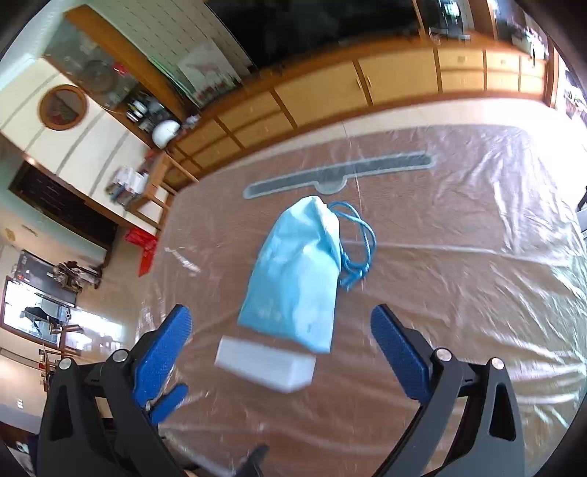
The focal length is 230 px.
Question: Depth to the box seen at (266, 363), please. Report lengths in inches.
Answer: 6.7

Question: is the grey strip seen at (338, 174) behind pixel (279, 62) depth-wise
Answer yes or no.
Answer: no

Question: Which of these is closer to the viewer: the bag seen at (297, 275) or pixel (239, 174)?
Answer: bag seen at (297, 275)

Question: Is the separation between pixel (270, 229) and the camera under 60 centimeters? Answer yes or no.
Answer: yes

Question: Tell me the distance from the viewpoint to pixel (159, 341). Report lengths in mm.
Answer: 77

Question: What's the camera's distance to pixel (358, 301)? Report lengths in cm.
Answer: 20.5

